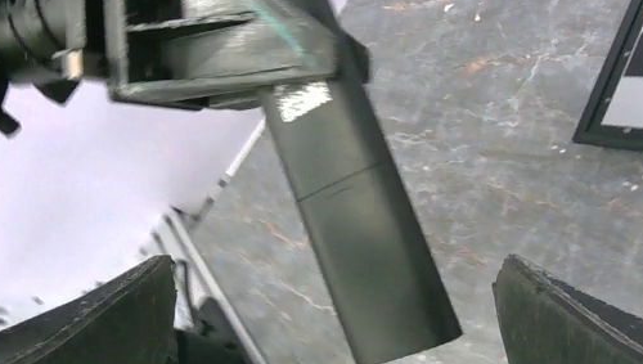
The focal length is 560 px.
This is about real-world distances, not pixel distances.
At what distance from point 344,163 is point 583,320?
0.104 m

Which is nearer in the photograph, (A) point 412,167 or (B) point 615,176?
(B) point 615,176

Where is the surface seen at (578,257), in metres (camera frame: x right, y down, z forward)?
(0.166, 0.049, 0.351)

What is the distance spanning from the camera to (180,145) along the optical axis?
2.519 ft

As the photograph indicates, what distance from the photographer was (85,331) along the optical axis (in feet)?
0.315

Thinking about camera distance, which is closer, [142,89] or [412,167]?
[142,89]

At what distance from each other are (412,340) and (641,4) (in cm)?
32.7

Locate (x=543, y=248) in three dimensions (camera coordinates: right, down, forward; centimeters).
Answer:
(15.1, 4.6, 37.1)

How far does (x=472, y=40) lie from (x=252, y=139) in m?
0.319

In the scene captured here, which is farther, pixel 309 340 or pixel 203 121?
pixel 203 121

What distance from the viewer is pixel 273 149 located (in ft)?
2.221

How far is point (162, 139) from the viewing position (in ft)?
2.470

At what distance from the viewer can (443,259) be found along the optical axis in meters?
0.426

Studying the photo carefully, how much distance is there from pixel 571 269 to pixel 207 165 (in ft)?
1.831

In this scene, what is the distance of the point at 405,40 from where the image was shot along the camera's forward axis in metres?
0.584

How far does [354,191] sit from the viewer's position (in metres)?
0.185

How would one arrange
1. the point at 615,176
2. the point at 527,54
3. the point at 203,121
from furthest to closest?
1. the point at 203,121
2. the point at 527,54
3. the point at 615,176

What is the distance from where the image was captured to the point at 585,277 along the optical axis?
342 millimetres

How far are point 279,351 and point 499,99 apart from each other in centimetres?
29.6

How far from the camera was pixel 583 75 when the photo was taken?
16.15 inches

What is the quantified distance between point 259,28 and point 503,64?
1.088ft

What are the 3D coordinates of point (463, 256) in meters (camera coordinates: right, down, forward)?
(0.108, 0.056, 0.414)

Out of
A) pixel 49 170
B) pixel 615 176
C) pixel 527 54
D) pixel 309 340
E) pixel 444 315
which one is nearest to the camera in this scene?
pixel 444 315
